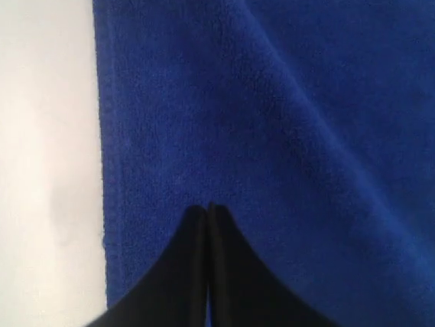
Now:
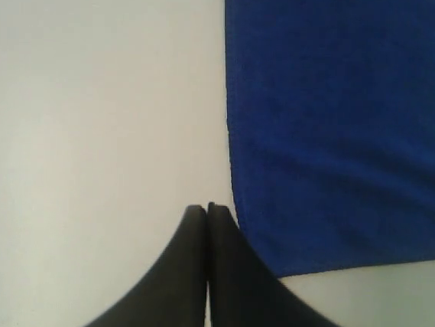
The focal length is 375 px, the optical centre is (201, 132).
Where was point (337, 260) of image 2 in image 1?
out of view
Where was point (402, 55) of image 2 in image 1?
out of view
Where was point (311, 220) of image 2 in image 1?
out of view
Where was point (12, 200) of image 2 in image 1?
out of view
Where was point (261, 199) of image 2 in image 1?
out of view
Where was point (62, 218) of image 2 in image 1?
out of view
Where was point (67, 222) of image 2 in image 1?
out of view
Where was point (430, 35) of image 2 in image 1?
out of view
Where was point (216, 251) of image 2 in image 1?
on the gripper
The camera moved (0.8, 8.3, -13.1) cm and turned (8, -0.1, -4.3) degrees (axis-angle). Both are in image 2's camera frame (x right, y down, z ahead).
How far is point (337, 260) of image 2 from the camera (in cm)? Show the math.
In image 1: out of view, so can't triangulate
Estimated depth ~ 27.0 cm
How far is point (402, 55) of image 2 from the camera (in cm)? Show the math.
In image 1: out of view, so can't triangulate
Estimated depth ~ 29.1 cm
